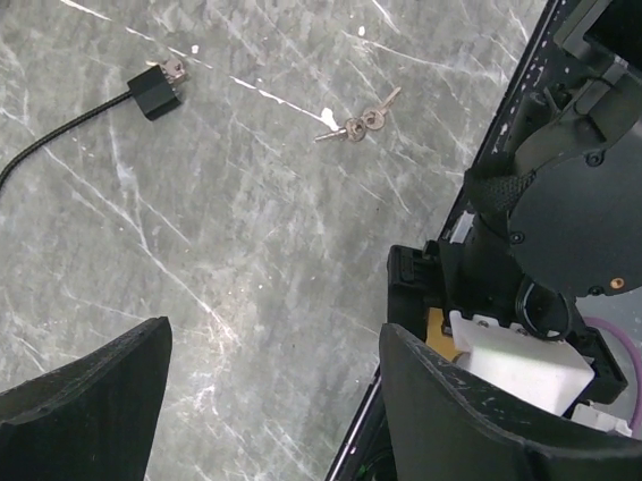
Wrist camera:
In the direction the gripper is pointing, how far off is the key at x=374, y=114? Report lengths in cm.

28.7 centimeters along the approach axis.

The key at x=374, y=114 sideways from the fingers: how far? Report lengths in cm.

Something like 7.1 centimeters to the right.

